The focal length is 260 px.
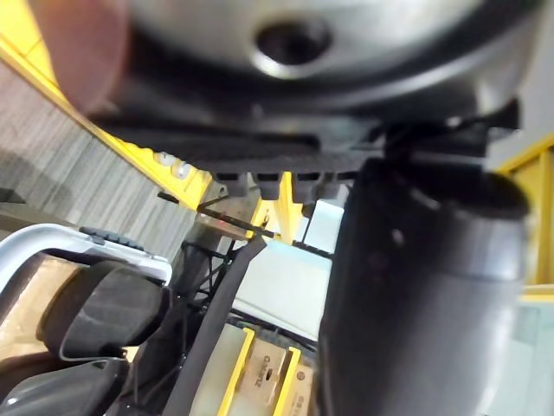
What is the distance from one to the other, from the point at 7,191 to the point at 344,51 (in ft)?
3.707

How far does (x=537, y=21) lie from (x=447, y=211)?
0.095ft

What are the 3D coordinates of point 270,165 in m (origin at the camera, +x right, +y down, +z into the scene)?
(-0.006, -0.017, 0.077)

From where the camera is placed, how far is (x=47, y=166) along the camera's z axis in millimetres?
867

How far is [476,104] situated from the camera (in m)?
0.046

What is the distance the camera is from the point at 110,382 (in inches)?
19.50

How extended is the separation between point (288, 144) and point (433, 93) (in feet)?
0.097

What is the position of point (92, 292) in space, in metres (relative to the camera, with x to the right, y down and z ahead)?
(-0.287, 0.100, 0.377)

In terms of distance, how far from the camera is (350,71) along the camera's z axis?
0.043 meters

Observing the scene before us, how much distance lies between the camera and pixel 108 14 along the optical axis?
0.125ft

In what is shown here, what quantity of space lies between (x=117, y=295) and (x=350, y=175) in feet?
1.629

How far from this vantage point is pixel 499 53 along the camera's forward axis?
3.9 centimetres

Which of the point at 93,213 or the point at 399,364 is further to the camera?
the point at 93,213

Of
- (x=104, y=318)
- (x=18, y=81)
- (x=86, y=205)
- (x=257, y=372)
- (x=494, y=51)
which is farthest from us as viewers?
(x=257, y=372)

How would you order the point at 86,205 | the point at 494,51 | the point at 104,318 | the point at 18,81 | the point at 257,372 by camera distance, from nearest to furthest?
the point at 494,51 < the point at 104,318 < the point at 18,81 < the point at 86,205 < the point at 257,372

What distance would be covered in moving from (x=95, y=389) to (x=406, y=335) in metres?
0.624

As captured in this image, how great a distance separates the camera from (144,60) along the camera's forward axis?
43 mm

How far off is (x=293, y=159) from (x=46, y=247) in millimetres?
412

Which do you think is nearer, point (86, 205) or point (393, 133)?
point (393, 133)

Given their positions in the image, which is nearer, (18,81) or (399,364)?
(399,364)

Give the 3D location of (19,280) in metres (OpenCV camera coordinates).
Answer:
(-0.317, 0.067, 0.300)

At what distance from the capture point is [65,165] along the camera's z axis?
93.1cm

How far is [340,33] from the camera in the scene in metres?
0.039
